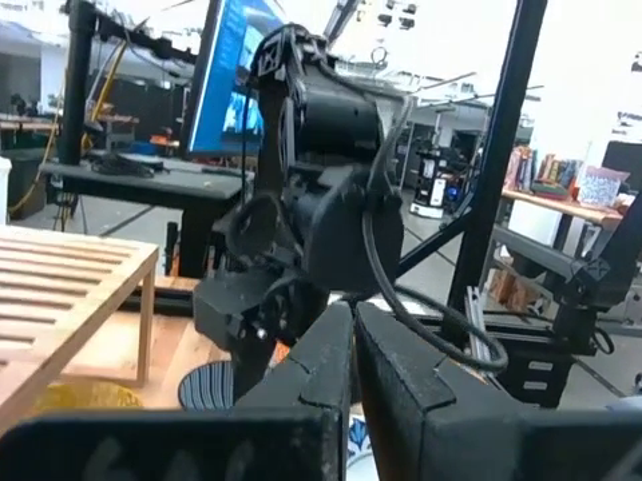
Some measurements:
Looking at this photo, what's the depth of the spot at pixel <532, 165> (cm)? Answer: 315.8cm
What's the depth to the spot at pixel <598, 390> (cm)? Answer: 253.7cm
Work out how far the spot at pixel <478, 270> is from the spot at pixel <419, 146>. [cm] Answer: 444.9cm
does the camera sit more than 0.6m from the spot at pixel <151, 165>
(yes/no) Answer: yes
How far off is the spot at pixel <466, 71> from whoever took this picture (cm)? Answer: 462.7cm
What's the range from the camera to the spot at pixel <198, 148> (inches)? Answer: 37.9in
